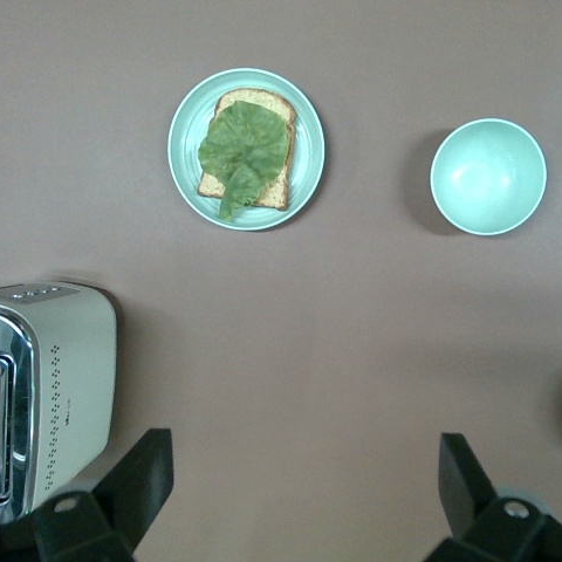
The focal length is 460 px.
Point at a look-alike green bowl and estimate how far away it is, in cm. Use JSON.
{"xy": [488, 172], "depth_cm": 56.9}
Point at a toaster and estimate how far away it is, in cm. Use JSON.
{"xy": [35, 342], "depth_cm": 45.5}
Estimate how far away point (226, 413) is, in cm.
63.6
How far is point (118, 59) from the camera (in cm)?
58.3
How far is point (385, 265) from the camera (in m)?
0.600
